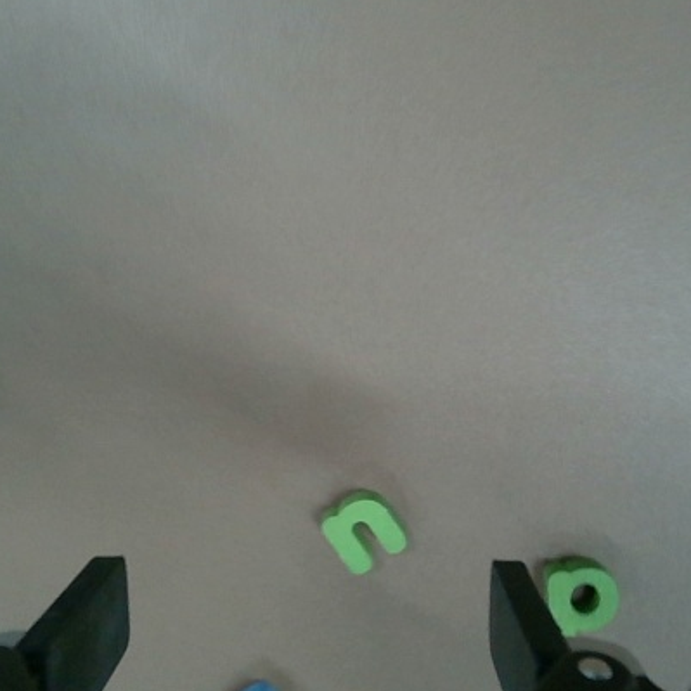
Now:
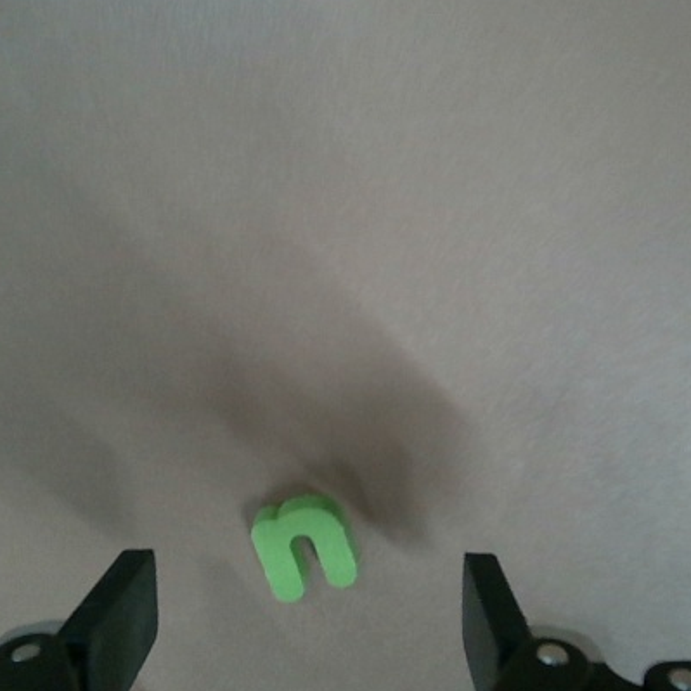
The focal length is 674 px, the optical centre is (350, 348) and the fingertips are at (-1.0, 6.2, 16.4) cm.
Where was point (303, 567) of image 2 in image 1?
[366, 546]
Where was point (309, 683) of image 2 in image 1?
[394, 633]
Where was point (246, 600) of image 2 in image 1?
[323, 573]
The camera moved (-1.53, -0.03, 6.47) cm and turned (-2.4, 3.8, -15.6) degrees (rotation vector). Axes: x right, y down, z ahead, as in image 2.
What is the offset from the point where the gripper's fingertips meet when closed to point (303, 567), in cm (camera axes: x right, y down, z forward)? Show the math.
In image 1: (366, 546)
Lens distortion: small
Without the rotation = (366, 546) rotated by (2.4, -3.8, 15.6) degrees = (272, 508)
Shift in y = 508 - 567 = -59 px
Pixels from centre = 508 - 348 = 160 px
Depth = (focal length * move down - pixels from centre * move ahead) / shift = (674 * (-0.03) - 160 * 6.47) / (-59) = (-20.22 - 1035.2) / (-59) = -1055.42 / (-59) = 17.9 cm
Right of the camera = (x - centre x) * depth / focal length = (303 - 350) * 17.9 / 674 = -1.2 cm
Down from the camera = (y - centre y) * depth / focal length = (567 - 348) * 17.9 / 674 = 5.8 cm
Offset = (right, down, depth) - fingertips = (-1.2, 5.8, 17.9) - (-1.0, 6.2, 16.4) = (-0.2, -0.4, 1.5) cm
Between the fingers? no
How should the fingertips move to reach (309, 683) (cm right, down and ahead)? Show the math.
In image 1: (394, 633)
Lens distortion: small
Without the rotation = (394, 633) rotated by (2.4, -3.8, 15.6) degrees = (276, 596)
Shift in y = 596 - 683 = -87 px
Pixels from centre = 596 - 348 = 248 px
Depth = (focal length * move down - pixels from centre * move ahead) / shift = (674 * (-0.03) - 248 * 6.47) / (-87) = (-20.22 - 1604.56) / (-87) = -1624.78 / (-87) = 18.7 cm
Right of the camera = (x - centre x) * depth / focal length = (309 - 350) * 18.7 / 674 = -1.1 cm
Down from the camera = (y - centre y) * depth / focal length = (683 - 348) * 18.7 / 674 = 9.3 cm
Offset = (right, down, depth) - fingertips = (-1.1, 9.3, 18.7) - (-1.0, 6.2, 16.4) = (-0.1, 3.1, 2.3) cm
Between the fingers? no
